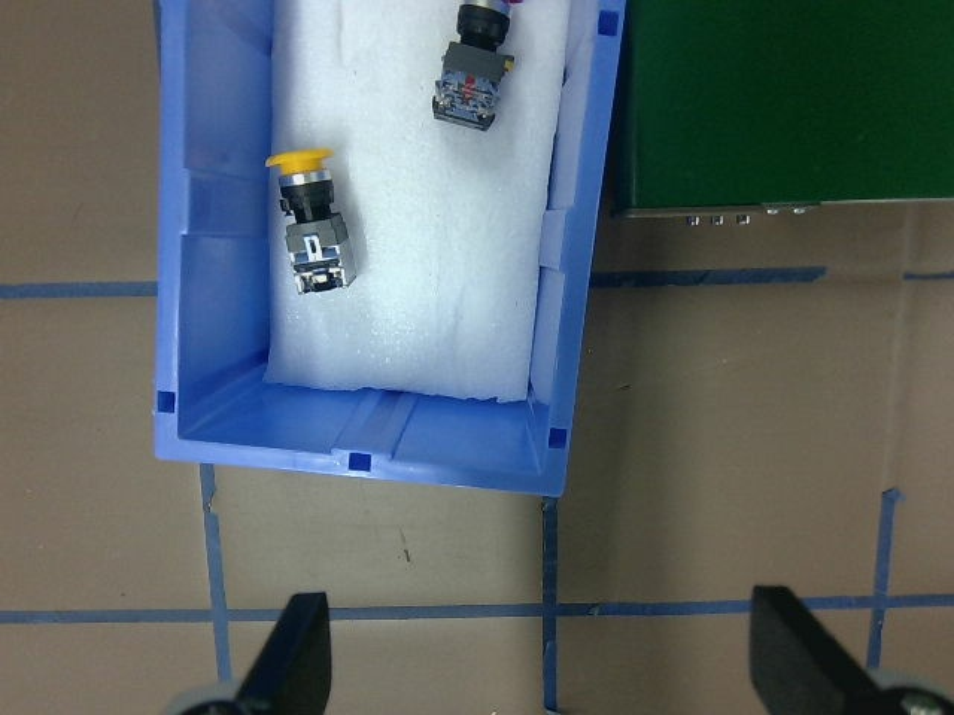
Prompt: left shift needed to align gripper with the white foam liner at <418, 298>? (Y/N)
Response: Y

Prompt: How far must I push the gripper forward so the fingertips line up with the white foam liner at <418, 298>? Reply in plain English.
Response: 27.7 cm ahead.

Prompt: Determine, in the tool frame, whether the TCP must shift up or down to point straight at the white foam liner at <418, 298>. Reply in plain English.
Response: It's up in the gripper's frame.

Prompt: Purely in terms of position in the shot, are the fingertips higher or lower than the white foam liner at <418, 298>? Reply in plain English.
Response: The fingertips are lower in the shot.

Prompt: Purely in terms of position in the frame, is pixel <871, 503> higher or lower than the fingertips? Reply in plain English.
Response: In the frame, pixel <871, 503> appears higher than the fingertips.

